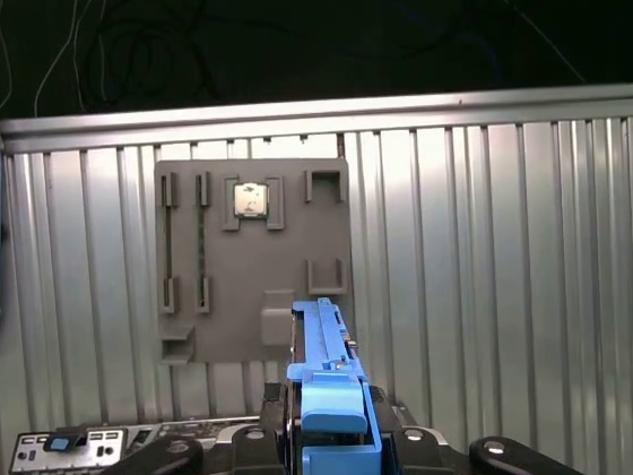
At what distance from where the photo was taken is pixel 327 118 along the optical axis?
48.6 centimetres

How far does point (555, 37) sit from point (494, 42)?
187mm

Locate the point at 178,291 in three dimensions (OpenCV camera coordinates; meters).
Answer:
(-0.147, 0.057, 0.470)

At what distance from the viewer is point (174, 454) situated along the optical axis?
9.7cm

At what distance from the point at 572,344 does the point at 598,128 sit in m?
0.244

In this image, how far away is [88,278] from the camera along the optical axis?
1.569 feet

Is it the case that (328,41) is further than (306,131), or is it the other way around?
(328,41)

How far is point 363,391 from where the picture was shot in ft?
0.433

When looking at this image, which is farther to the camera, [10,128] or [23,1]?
[23,1]

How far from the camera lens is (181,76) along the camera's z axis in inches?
50.65

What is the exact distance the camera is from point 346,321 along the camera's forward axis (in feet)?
1.602

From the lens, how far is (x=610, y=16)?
1.351 metres

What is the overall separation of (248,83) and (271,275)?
968mm

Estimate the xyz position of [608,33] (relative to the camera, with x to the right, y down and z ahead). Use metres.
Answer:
(0.878, -0.614, 1.356)

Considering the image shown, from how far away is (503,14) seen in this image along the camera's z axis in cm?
132.8

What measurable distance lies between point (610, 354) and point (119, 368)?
55.3 cm

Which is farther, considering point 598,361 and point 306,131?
point 598,361

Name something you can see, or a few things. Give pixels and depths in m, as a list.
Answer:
- disk (321, 337): 0.184 m
- grey fixture plate (249, 294): 0.480 m
- counter (503, 248): 0.504 m
- grey fixture tray (222, 294): 0.477 m
